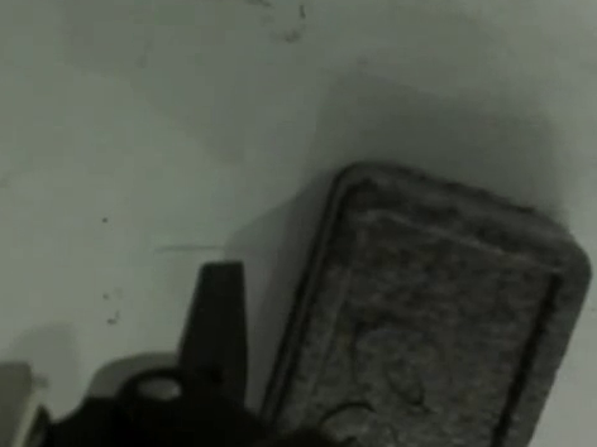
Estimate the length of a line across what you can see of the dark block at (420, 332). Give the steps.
True span: about 5.6 cm
Edges: (299, 287), (552, 381)
Apparent span = sqrt((552 - 299)^2 + (381 - 287)^2) = 270 px
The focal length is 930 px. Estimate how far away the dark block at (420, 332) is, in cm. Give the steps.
Distance from the camera = focal length * true span / apparent span = 930 * 5.6 / 270 = 19.3 cm
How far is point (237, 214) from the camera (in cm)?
20.9
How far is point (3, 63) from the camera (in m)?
0.211
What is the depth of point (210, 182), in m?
0.209
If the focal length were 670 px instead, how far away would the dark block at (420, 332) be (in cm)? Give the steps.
Distance from the camera = focal length * true span / apparent span = 670 * 5.6 / 270 = 13.9 cm
